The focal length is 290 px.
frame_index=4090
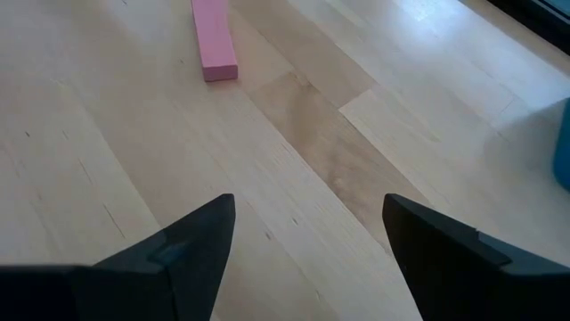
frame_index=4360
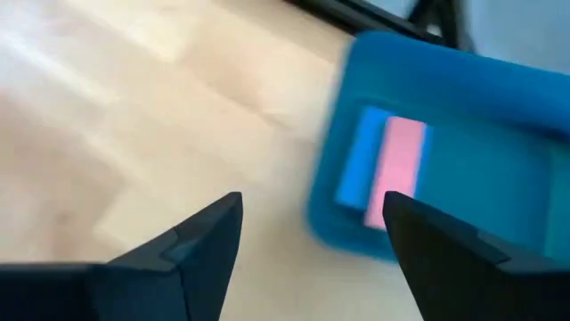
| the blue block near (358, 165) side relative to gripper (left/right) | Right. |
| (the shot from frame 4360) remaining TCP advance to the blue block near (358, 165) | 90 mm. |
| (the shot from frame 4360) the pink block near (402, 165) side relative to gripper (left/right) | Right. |
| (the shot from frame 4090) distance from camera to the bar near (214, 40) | 211 mm. |
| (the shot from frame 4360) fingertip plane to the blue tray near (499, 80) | 89 mm. |
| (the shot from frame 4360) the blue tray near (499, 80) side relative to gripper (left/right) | Right. |
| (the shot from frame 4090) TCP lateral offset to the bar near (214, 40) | 63 mm to the left. |
